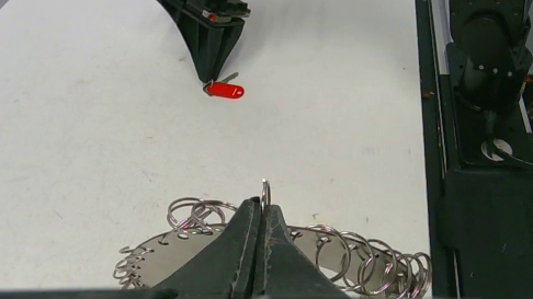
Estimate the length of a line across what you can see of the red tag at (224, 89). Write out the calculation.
Real size ≈ 5.0 cm
Edge pixels: (206, 87), (243, 93)
Size in pixels = sqrt((243 - 206)^2 + (93 - 87)^2) = 37 px
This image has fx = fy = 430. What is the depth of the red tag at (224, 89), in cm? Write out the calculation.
Depth = focal length * real size / size in pixels = 430 * 5.0 / 37 = 58.1 cm
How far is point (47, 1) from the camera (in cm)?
74.3
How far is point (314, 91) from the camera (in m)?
0.53
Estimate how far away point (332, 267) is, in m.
0.38
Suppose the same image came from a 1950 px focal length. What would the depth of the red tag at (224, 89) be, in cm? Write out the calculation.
Depth = focal length * real size / size in pixels = 1950 * 5.0 / 37 = 263.5 cm
